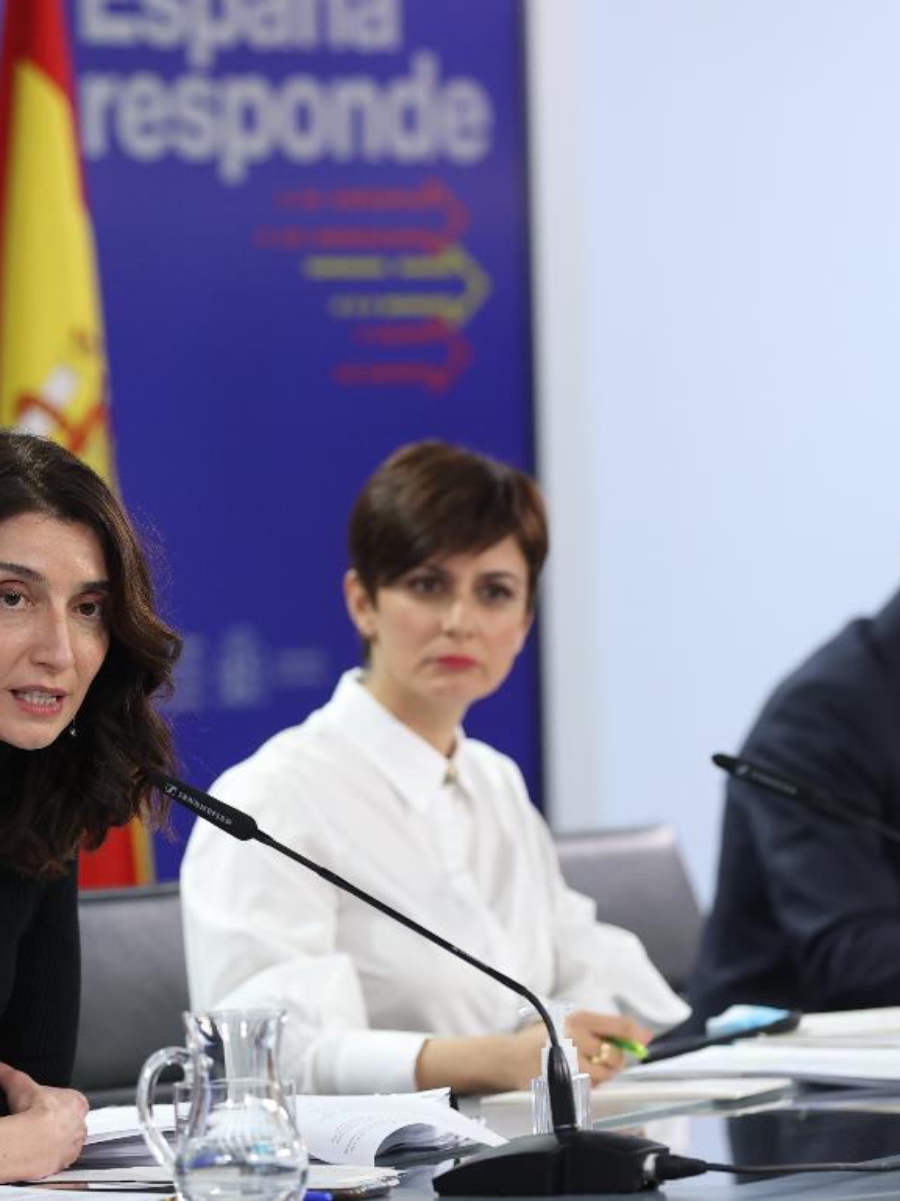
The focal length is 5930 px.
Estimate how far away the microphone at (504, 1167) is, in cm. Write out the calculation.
Opposite edges: (170, 775), (528, 1197)
Real span across the view ≈ 37.2 cm
Span in the image = √((528 - 170)² + (1197 - 775)²) = 553 px
Distance = focal length · real span / span in the image = 5930 · 37.2 / 553 = 398.9 cm
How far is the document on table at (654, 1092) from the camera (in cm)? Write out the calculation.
Opposite edges: (487, 1096), (779, 1094)
Real span across the view ≈ 22.1 cm
Span in the image = √((779 - 487)² + (1096 - 1094)²) = 292 px
Distance = focal length · real span / span in the image = 5930 · 22.1 / 292 = 448.8 cm
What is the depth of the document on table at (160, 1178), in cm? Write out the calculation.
Opposite edges: (60, 1173), (401, 1180)
Real span across the view ≈ 23.4 cm
Span in the image = √((401 - 60)² + (1180 - 1173)²) = 341 px
Distance = focal length · real span / span in the image = 5930 · 23.4 / 341 = 406.9 cm
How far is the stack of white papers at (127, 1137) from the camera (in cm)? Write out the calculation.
Opposite edges: (87, 1135), (173, 1134)
Real span across the view ≈ 6.2 cm
Span in the image = √((173 - 87)² + (1135 - 1134)²) = 86 px
Distance = focal length · real span / span in the image = 5930 · 6.2 / 86 = 427.5 cm
